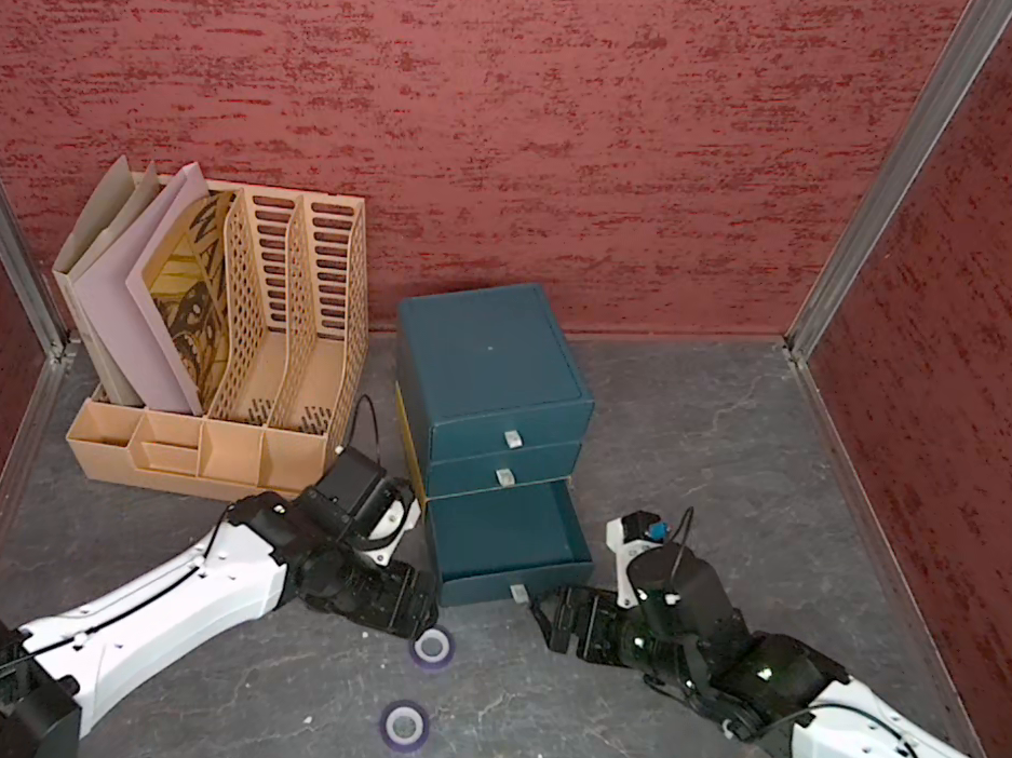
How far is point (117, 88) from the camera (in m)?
0.958
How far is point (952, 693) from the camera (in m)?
0.937
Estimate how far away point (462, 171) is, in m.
1.039
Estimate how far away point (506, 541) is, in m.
1.000
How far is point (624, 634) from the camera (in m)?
0.710
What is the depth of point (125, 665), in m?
0.475
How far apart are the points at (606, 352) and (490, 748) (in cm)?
64.7
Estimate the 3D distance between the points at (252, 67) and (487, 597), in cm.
69.4
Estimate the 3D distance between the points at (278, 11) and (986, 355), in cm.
89.5
